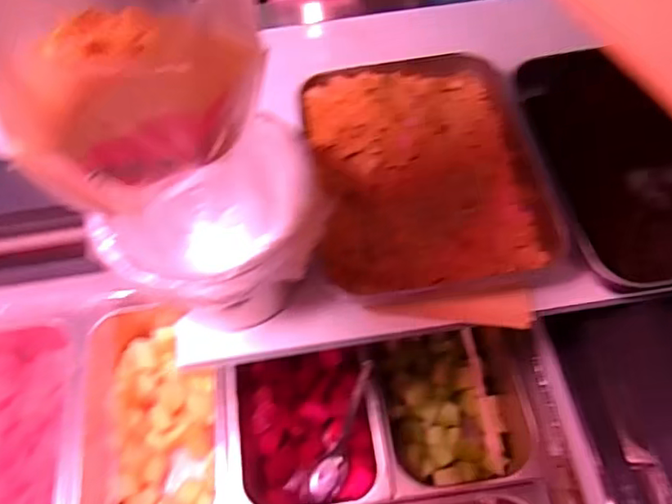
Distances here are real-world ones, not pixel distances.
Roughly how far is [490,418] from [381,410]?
14.4 centimetres

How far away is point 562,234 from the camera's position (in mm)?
451

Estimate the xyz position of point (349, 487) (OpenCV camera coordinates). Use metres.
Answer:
(0.015, 0.258, 0.640)

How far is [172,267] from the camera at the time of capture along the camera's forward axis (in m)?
0.488

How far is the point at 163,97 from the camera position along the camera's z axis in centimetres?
22.3

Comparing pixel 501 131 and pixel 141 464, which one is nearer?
pixel 501 131

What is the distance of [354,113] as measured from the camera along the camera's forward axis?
21.08 inches

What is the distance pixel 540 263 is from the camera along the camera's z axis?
470 mm

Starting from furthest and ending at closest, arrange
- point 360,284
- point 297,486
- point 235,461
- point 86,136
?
point 297,486, point 235,461, point 360,284, point 86,136

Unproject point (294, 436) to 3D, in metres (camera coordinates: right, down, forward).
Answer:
(-0.047, 0.210, 0.665)

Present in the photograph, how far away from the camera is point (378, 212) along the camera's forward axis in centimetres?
51.0

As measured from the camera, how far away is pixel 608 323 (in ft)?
1.697

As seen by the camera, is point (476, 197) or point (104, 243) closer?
point (104, 243)

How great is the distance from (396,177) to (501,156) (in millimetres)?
97

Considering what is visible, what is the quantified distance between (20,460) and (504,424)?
0.550 meters

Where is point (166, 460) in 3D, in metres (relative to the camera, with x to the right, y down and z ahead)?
(-0.194, 0.238, 0.668)

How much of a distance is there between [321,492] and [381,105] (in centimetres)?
41.4

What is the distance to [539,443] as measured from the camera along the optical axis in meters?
0.610

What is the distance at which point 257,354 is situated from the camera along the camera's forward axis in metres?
0.497

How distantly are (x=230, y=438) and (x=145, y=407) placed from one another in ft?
0.434

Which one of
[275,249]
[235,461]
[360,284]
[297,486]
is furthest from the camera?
[297,486]

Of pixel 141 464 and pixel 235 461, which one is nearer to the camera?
pixel 235 461

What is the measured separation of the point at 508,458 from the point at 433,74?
0.422m
